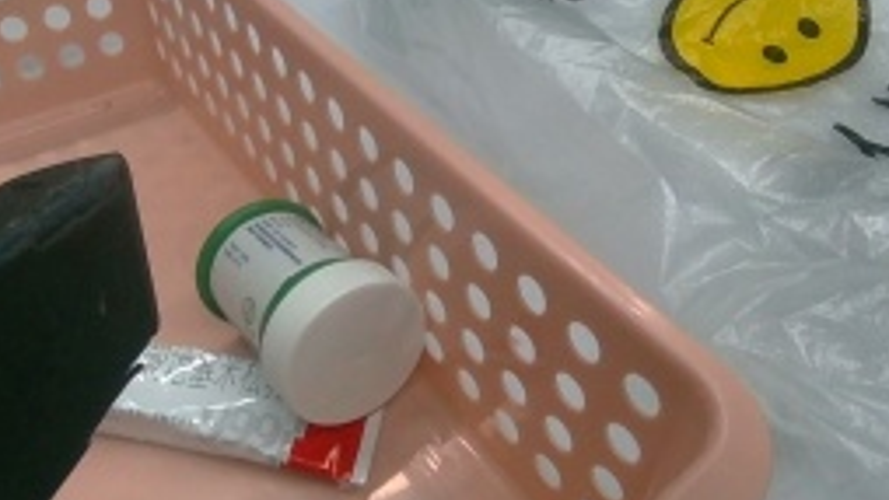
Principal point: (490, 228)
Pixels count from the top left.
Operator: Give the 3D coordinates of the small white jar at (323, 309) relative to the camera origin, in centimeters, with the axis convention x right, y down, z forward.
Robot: (-3.8, 1.8, 17.3)
